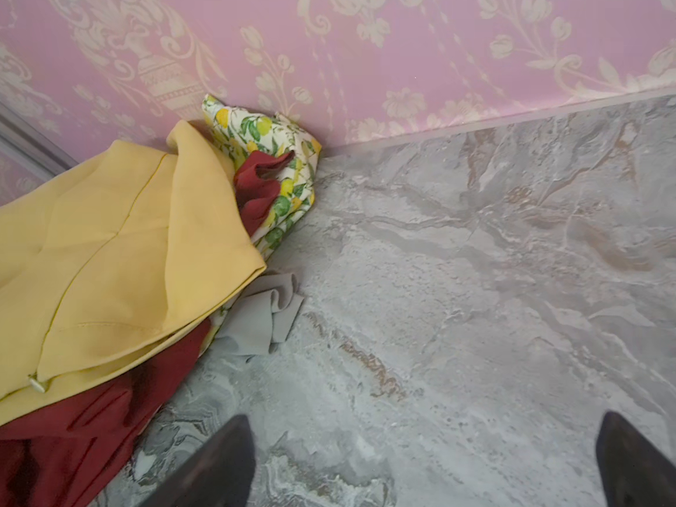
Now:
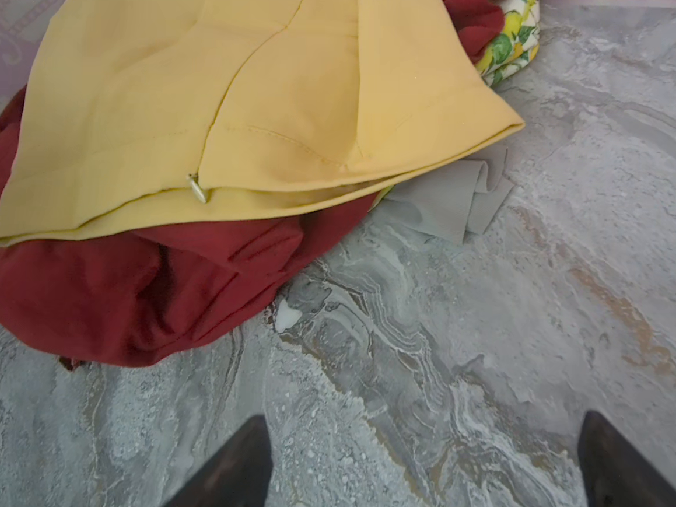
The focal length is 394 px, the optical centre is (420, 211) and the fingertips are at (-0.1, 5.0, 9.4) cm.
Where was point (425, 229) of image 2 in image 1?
[243, 352]
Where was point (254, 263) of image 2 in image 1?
[93, 426]
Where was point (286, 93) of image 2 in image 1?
[108, 289]
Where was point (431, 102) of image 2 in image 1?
[212, 266]
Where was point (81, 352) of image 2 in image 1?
out of view
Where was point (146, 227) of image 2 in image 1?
out of view
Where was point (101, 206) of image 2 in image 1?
out of view
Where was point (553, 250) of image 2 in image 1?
[330, 336]
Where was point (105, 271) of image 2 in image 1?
out of view
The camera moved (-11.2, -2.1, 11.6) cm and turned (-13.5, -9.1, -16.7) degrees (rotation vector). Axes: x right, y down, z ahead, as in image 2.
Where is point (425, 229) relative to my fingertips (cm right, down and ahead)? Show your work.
Same point in image 1: (243, 352)
Lens distortion: small
Without the rotation = (243, 352) rotated by (13.5, 9.1, 16.7) degrees = (302, 208)
Parallax in x = 302 - 425 = -123 px
Pixels from centre = 302 - 420 = -118 px
Depth = (focal length * move right - pixels from centre * move ahead) / parallax = (394 * (-11.2) - (-118) * 11.6) / (-123) = (-4412.8 - (-1368.8)) / (-123) = -3044 / (-123) = 24.7 cm
Right of the camera = (x - centre x) * depth / focal length = (425 - 420) * 24.7 / 394 = 0.3 cm
Down from the camera = (y - centre y) * depth / focal length = (229 - 211) * 24.7 / 394 = 1.1 cm
From the fingertips = (right, down, depth) - fingertips = (0.3, 1.1, 24.7) - (-0.1, 5.0, 9.4) = (0.4, -3.9, 15.3) cm
Between the fingers? no
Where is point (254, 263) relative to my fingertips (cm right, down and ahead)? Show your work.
Same point in image 1: (93, 426)
Lens distortion: small
Without the rotation = (93, 426) rotated by (13.5, 9.1, 16.7) degrees = (176, 228)
Parallax in x = 176 - 254 = -78 px
Pixels from centre = 176 - 420 = -244 px
Depth = (focal length * move right - pixels from centre * move ahead) / parallax = (394 * (-11.2) - (-244) * 11.6) / (-78) = (-4412.8 - (-2830.4)) / (-78) = -1582.4 / (-78) = 20.3 cm
Right of the camera: about -8.6 cm
Down from the camera: about 2.5 cm
From the fingertips = (right, down, depth) - fingertips = (-8.6, 2.5, 20.3) - (-0.1, 5.0, 9.4) = (-8.5, -2.5, 10.9) cm
Between the fingers? no
